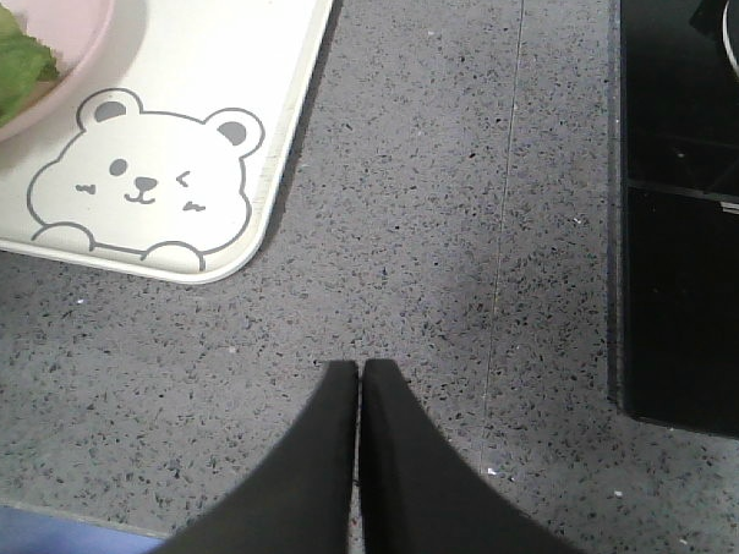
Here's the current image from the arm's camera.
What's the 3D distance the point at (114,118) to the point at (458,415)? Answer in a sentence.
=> My estimate is 242 millimetres.
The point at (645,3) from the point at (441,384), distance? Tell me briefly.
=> About 285 millimetres.
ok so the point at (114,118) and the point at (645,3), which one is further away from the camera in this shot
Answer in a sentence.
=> The point at (645,3) is the more distant one.
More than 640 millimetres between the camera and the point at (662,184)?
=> Nope.
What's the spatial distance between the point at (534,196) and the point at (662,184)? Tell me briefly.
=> ~68 millimetres
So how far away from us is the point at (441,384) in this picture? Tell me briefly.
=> 273 millimetres.
